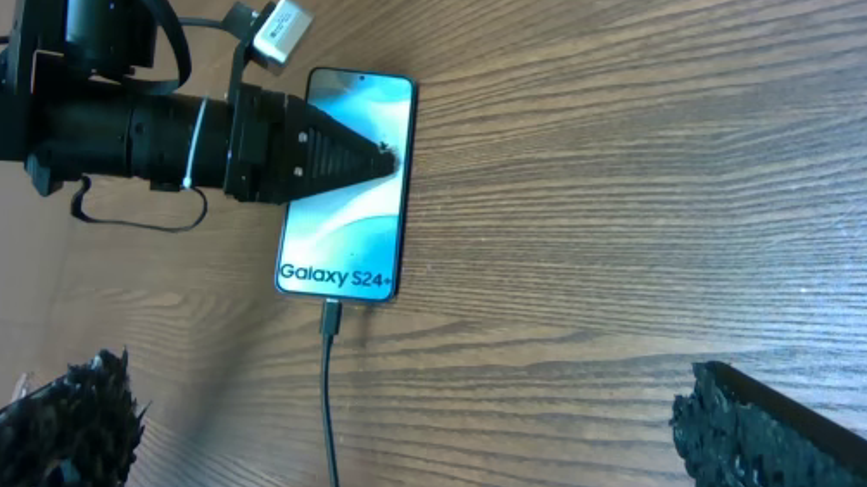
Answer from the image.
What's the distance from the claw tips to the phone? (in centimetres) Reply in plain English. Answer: 27.9 cm away.
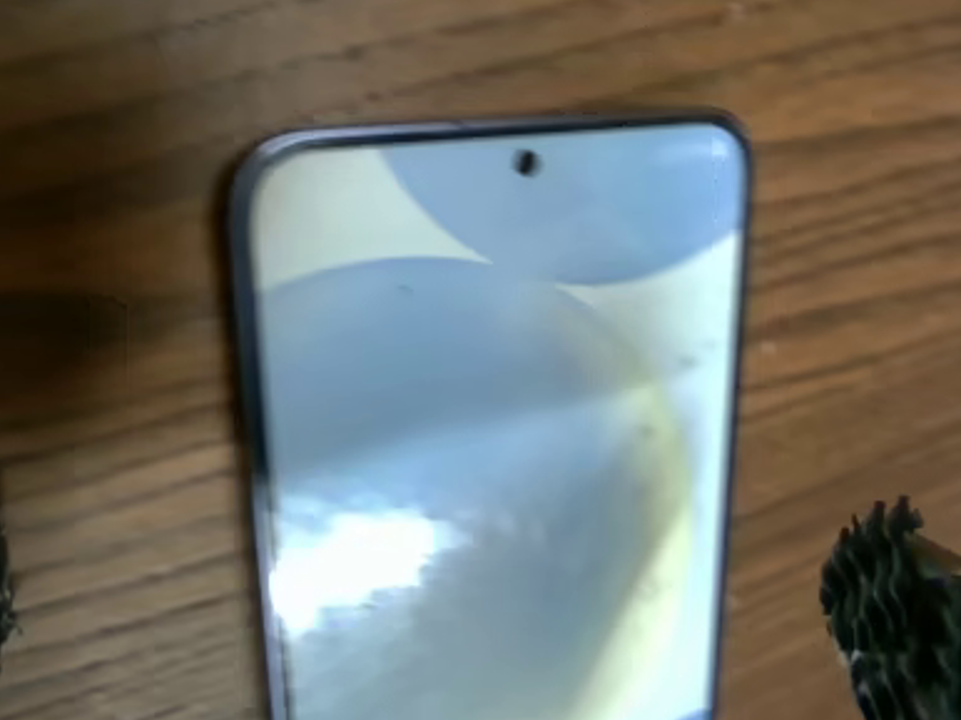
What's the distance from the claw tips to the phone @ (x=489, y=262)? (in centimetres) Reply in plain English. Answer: 3.9 cm away.
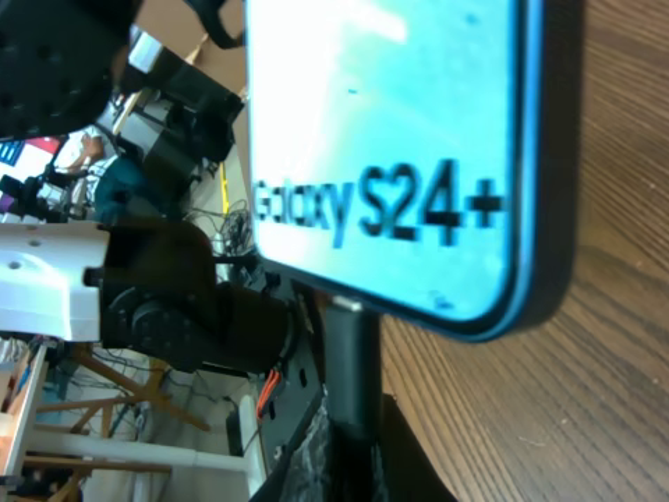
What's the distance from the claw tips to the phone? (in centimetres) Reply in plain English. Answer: 6.9 cm away.
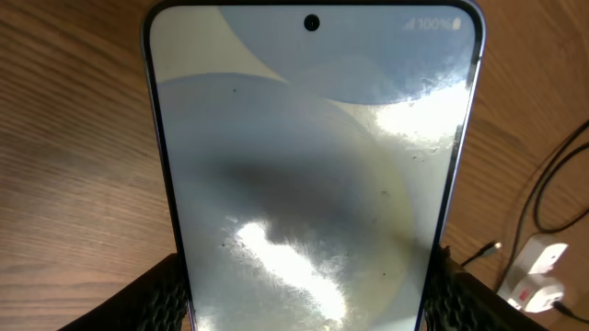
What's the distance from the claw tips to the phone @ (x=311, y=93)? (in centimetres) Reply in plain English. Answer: 5.7 cm away.
